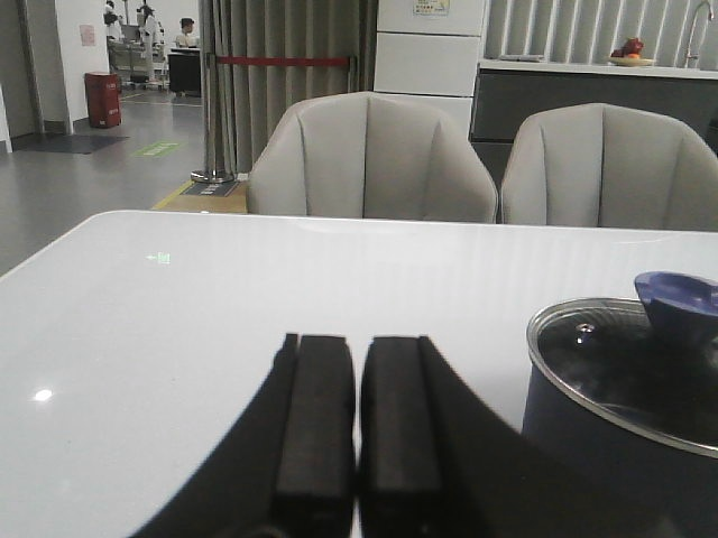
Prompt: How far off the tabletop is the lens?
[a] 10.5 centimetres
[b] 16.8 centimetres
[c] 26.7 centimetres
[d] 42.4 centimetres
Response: c

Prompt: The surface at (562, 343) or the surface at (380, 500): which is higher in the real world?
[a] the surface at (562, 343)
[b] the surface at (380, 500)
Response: b

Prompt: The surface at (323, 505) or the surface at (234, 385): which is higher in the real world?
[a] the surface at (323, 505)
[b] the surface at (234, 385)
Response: a

